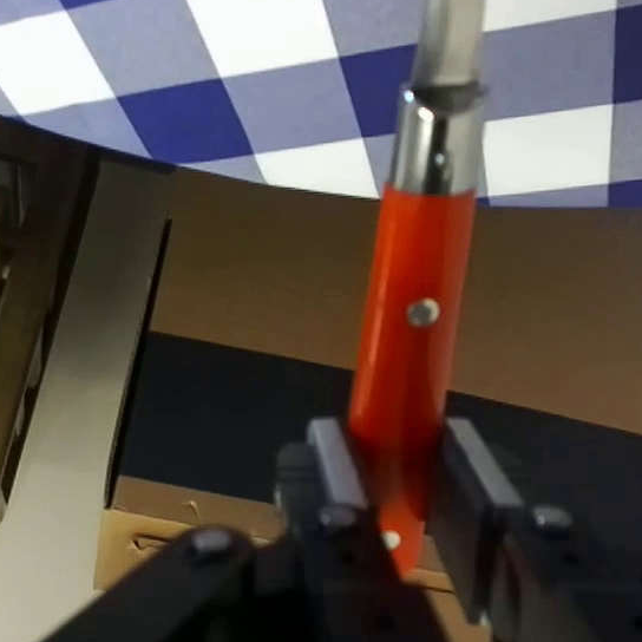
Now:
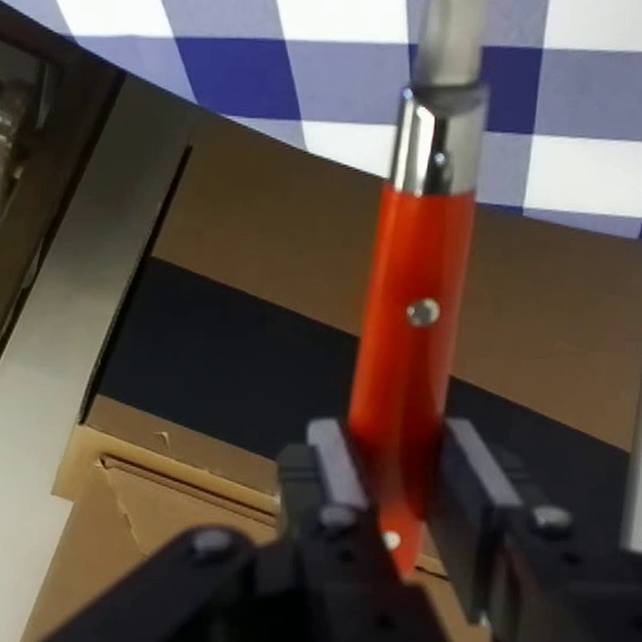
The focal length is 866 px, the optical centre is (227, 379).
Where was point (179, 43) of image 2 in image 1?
[122, 101]
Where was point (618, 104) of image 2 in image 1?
[555, 74]
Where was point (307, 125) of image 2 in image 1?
[261, 158]
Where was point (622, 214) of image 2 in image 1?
[586, 184]
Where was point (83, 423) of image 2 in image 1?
[109, 506]
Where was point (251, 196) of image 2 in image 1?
[236, 256]
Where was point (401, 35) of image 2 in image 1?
[332, 51]
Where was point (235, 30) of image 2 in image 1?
[172, 78]
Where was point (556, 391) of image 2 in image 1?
[575, 391]
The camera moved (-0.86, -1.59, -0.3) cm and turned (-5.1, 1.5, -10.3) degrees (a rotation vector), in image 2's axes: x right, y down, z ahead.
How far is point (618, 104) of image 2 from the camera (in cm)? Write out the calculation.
Same point in image 1: (555, 74)
Lens distortion: small
Without the rotation = (555, 74) rotated by (5.1, -1.5, 10.3) degrees = (597, 53)
Parallax in y = 53 - 104 = -51 px
Pixels from centre = 53 - 379 = -326 px
Depth = (focal length · move down - pixels from centre · move ahead) / parallax = (866 · (-1.59) - (-326) · (-0.3)) / (-51) = (-1376.94 - 97.8) / (-51) = -1474.74 / (-51) = 28.9 cm
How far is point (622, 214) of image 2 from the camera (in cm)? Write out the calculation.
Same point in image 1: (586, 184)
Lens distortion: small
Without the rotation = (586, 184) rotated by (5.1, -1.5, 10.3) degrees = (603, 171)
Parallax in y = 171 - 214 = -43 px
Pixels from centre = 171 - 379 = -208 px
Depth = (focal length · move down - pixels from centre · move ahead) / parallax = (866 · (-1.59) - (-208) · (-0.3)) / (-43) = (-1376.94 - 62.4) / (-43) = -1439.34 / (-43) = 33.5 cm
